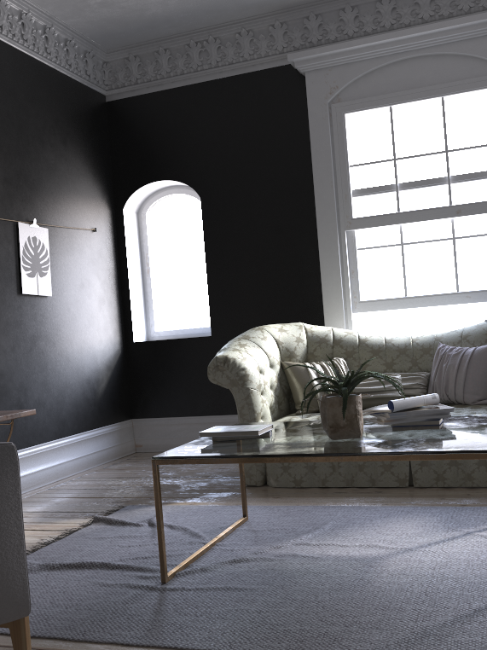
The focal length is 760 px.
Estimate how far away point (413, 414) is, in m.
3.71
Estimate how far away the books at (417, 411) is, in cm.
370.9
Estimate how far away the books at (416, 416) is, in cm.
372.6
